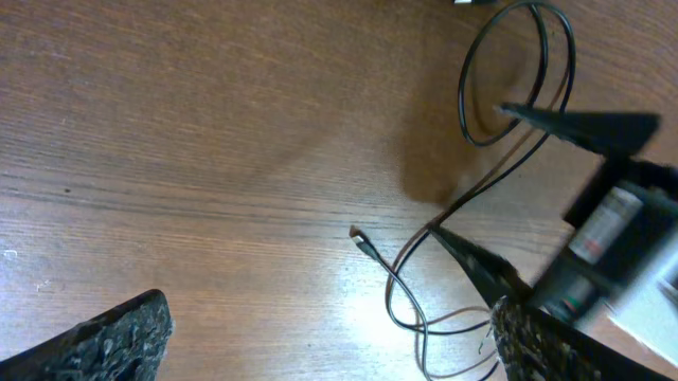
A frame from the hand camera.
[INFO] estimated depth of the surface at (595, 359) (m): 0.064
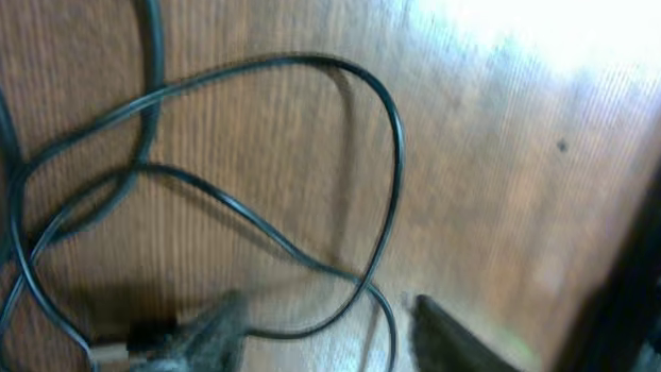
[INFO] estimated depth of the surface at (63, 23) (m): 0.098
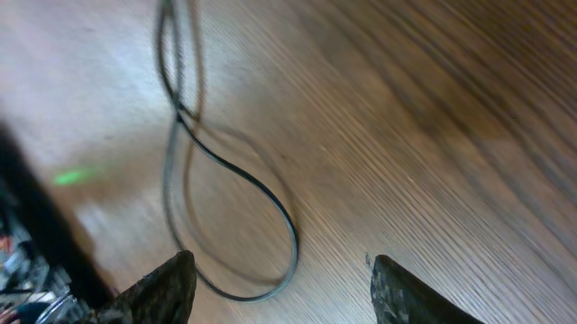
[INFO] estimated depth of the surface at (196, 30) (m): 0.167
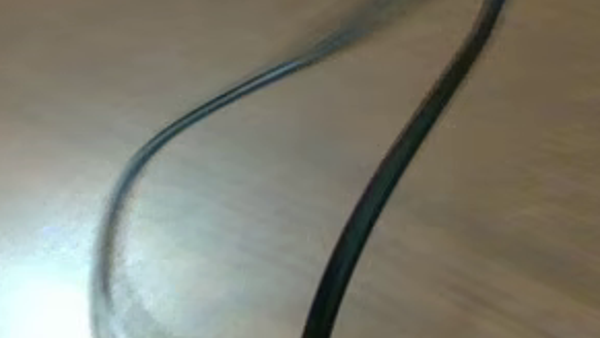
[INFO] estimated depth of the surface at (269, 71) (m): 0.220
